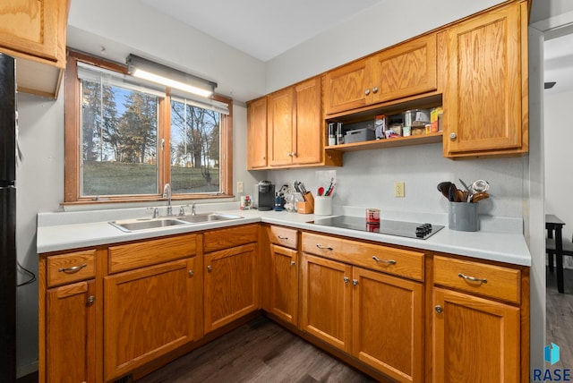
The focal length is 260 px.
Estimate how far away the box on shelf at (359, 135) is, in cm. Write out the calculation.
Endpoints: (343, 137), (374, 133)
Real span ≈ 23.9 cm
Span in pixels = √((374 - 343)² + (137 - 133)²) = 31 px
Depth = focal length × real span / span in pixels = 260 × 23.9 / 31 = 200.5 cm
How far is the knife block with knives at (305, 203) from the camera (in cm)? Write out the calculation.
Endpoints: (308, 191), (308, 214)
Real span ≈ 21.2 cm
Span in pixels = 214 - 191 = 23 px
Depth = focal length × real span / span in pixels = 260 × 21.2 / 23 = 239.7 cm
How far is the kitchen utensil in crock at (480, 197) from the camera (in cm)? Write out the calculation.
Endpoints: (470, 199), (489, 194)
Real span ≈ 11.7 cm
Span in pixels = √((489 - 470)² + (199 - 194)²) = 20 px
Depth = focal length × real span / span in pixels = 260 × 11.7 / 20 = 152.1 cm
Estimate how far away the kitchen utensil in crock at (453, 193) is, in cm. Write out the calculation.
Endpoints: (452, 183), (454, 202)
Real span ≈ 11.8 cm
Span in pixels = √((454 - 452)² + (202 - 183)²) = 19 px
Depth = focal length × real span / span in pixels = 260 × 11.8 / 19 = 161.5 cm
